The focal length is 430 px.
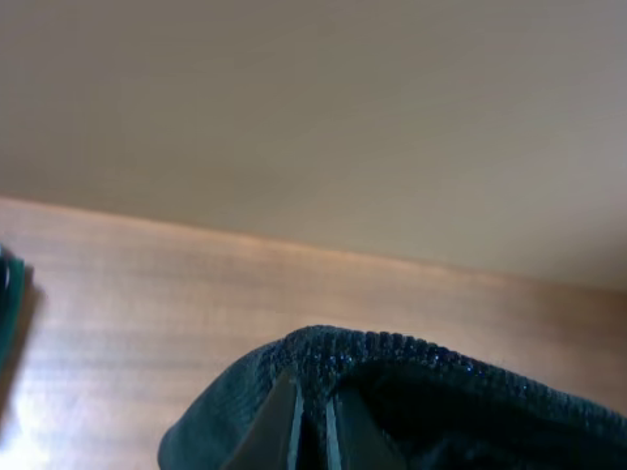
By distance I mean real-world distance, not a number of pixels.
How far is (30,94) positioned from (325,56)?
0.348m

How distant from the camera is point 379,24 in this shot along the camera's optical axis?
42.6 cm

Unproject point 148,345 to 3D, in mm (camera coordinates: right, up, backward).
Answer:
(-227, -152, -583)

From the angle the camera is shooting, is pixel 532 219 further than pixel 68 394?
Yes

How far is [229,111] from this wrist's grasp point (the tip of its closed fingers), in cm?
47.1

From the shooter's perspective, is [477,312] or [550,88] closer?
[550,88]

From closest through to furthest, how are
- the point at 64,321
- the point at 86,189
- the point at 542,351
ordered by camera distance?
1. the point at 64,321
2. the point at 86,189
3. the point at 542,351

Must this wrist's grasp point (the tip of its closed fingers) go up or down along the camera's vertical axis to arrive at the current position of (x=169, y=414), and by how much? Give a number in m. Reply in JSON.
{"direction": "down", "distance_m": 0.195}

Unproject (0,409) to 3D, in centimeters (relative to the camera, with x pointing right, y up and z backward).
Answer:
(-36.7, -20.4, -49.5)

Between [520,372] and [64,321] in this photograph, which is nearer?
[64,321]

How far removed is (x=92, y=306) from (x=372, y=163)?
44.0cm

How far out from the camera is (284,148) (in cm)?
56.7

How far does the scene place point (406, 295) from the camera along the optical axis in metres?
0.749

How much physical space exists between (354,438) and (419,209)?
638 mm

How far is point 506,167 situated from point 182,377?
534 millimetres

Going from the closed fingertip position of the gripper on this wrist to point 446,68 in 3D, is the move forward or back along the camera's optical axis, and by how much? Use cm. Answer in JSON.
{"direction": "forward", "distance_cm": 37.1}

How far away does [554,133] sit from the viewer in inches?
21.35

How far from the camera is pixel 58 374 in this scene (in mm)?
532

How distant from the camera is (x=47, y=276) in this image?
1.968 feet

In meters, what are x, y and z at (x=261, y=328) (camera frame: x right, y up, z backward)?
(-0.078, -0.141, -0.640)

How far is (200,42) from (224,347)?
0.399m

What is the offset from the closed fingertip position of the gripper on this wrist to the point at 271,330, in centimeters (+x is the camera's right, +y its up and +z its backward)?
(-6.4, -11.1, -54.8)

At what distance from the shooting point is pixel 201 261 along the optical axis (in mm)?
678

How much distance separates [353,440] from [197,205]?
635mm

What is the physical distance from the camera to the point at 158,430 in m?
0.526

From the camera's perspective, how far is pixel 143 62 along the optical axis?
0.463 m

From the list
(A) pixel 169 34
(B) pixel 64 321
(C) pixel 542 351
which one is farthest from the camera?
(C) pixel 542 351
